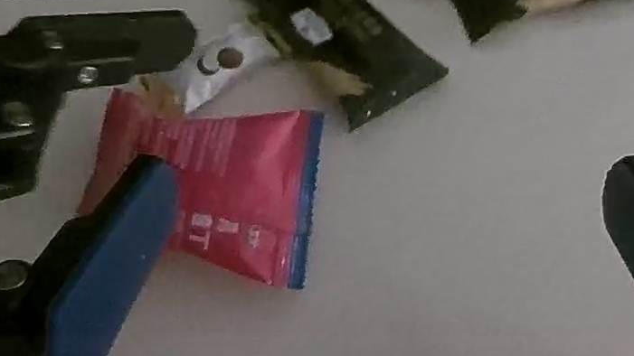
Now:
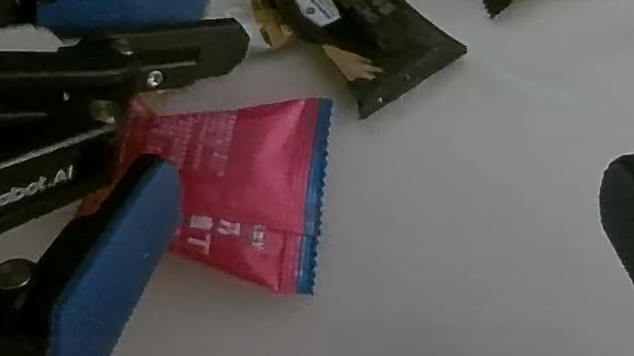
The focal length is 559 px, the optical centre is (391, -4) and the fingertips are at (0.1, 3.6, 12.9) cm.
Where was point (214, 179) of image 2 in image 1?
[215, 180]
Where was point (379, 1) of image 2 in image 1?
[369, 22]
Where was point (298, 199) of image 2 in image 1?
[292, 201]
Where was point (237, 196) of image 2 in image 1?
[236, 197]
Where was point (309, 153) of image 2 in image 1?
[302, 160]
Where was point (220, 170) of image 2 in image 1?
[220, 172]
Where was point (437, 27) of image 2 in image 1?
[421, 49]
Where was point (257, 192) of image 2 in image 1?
[254, 194]
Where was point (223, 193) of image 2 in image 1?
[223, 194]
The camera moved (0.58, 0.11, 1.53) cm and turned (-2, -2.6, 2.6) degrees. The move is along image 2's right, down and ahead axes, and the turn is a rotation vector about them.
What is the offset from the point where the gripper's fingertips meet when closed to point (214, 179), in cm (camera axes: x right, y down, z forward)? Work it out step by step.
Match in image 1: (215, 180)
Lens distortion: large, but it has little effect on this depth
Corrected for the turn = (215, 180) rotated by (2, 2.6, -2.6) degrees = (252, 163)
Disparity in x = 252 - 214 = 38 px
Pixels from centre = 252 - 391 = -139 px
Depth = (focal length * move right - pixels from centre * move ahead) / disparity = (559 * 0.58 - (-139) * 1.53) / 38 = (324.22 - (-212.67)) / 38 = 536.89 / 38 = 14.1 cm
Right of the camera ≈ -4.8 cm
Down from the camera ≈ 5.0 cm
Offset = (right, down, depth) - fingertips = (-4.8, 5.0, 14.1) - (0.1, 3.6, 12.9) = (-4.9, 1.4, 1.2) cm
Between the fingers? maybe
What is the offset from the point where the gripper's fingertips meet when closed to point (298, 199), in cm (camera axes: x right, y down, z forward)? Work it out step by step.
Match in image 1: (292, 201)
Lens distortion: large, but it has little effect on this depth
Corrected for the turn = (292, 201) rotated by (2, 2.6, -2.6) degrees = (328, 181)
Disparity in x = 328 - 298 = 30 px
Pixels from centre = 328 - 391 = -63 px
Depth = (focal length * move right - pixels from centre * move ahead) / disparity = (559 * 0.58 - (-63) * 1.53) / 30 = (324.22 - (-96.39)) / 30 = 420.61 / 30 = 14.0 cm
Right of the camera ≈ -2.5 cm
Down from the camera ≈ 5.4 cm
Offset = (right, down, depth) - fingertips = (-2.5, 5.4, 14.0) - (0.1, 3.6, 12.9) = (-2.6, 1.8, 1.1) cm
Between the fingers? no
